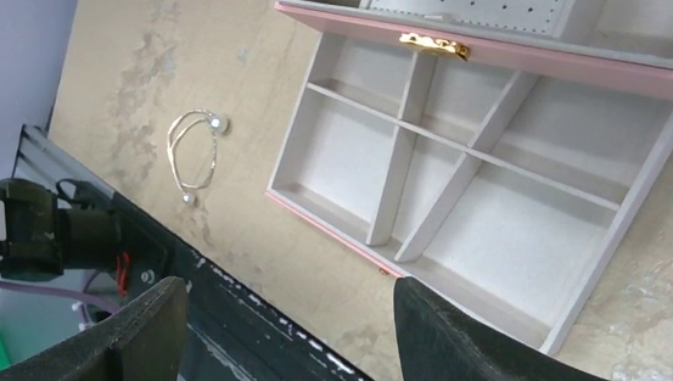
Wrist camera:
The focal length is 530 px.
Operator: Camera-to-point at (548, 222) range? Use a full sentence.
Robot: The range from the camera to the point at (548, 222) is 29.7 cm.
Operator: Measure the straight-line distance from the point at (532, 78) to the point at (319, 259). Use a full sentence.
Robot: The 3D distance between the point at (532, 78) and the point at (319, 259) comes to 19.0 cm.
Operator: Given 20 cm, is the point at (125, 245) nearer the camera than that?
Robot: no
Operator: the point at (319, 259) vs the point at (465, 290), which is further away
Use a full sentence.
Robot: Comparing the point at (465, 290) and the point at (319, 259), the more distant object is the point at (319, 259).
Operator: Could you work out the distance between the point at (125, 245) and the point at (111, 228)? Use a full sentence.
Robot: The real-world distance between the point at (125, 245) and the point at (111, 228) is approximately 2.3 cm.
